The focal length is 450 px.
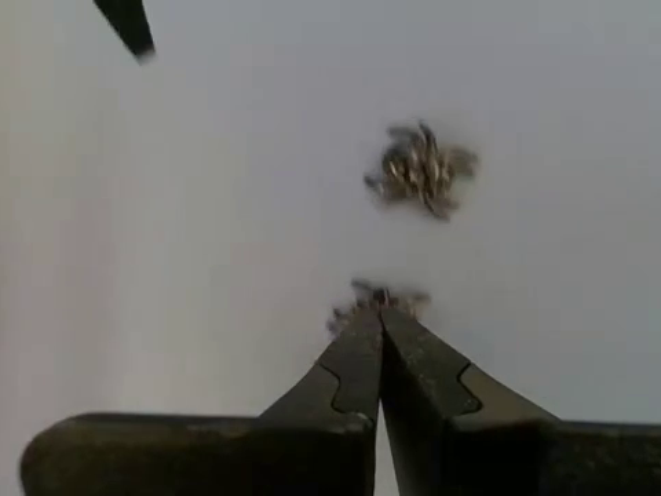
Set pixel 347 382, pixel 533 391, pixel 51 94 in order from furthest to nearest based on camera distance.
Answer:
pixel 51 94
pixel 533 391
pixel 347 382

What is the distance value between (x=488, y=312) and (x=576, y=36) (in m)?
0.086

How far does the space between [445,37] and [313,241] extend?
7.7 centimetres

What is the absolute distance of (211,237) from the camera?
0.495 feet

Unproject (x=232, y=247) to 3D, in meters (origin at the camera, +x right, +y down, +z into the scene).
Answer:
(-0.033, 0.000, 0.149)

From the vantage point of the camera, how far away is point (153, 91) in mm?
163

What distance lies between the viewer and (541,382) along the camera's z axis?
124mm

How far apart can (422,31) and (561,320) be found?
98 millimetres

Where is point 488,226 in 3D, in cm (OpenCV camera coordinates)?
(4.6, -0.6, 13.2)

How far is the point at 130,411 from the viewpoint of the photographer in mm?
150

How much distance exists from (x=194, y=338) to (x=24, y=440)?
0.253 ft

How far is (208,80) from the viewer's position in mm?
158

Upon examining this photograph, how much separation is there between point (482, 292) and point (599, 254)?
0.033m

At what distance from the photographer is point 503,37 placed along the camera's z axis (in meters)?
0.138

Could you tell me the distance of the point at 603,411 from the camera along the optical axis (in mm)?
120

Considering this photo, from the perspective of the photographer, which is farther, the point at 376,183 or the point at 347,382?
the point at 376,183

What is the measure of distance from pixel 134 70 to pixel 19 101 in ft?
0.172

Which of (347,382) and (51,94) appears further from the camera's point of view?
(51,94)

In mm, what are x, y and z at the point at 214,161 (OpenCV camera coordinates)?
(-40, -30, 154)

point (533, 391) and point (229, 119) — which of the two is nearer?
point (533, 391)

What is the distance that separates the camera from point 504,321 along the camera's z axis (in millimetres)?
128

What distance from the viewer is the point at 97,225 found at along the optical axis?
0.528 feet

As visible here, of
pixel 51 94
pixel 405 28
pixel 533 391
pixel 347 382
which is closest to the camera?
pixel 347 382
